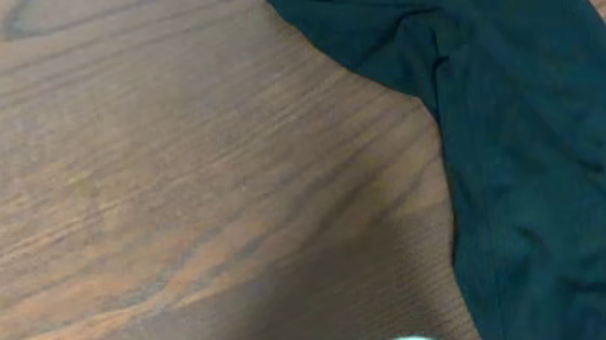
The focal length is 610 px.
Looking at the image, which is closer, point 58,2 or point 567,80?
point 567,80

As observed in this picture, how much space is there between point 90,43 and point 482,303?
33.9 centimetres

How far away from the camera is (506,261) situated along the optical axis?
383 millimetres

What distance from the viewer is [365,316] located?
38.9 centimetres

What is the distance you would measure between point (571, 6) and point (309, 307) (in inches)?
10.70

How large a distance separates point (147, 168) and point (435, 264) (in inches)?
8.26

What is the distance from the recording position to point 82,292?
0.40 meters

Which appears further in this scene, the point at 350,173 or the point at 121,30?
the point at 121,30

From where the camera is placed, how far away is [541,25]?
42.7 centimetres

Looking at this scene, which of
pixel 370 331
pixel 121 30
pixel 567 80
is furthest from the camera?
pixel 121 30

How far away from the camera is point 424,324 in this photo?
1.265 ft

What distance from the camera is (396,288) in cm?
39.3

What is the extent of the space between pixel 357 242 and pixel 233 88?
0.14 m

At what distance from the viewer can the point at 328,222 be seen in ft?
1.34

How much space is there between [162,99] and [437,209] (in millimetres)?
211

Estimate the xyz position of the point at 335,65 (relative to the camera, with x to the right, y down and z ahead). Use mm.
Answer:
(23, -75, 442)

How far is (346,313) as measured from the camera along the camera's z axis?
39.0 centimetres

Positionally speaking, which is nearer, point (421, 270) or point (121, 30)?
point (421, 270)

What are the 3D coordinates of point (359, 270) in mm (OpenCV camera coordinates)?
(37, 66, 398)

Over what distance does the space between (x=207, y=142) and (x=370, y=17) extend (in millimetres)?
145

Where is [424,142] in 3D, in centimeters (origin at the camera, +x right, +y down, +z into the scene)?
(8.3, -1.9, 42.2)

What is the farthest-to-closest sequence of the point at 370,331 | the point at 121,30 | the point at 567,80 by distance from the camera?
the point at 121,30 → the point at 567,80 → the point at 370,331

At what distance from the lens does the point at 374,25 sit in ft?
1.42
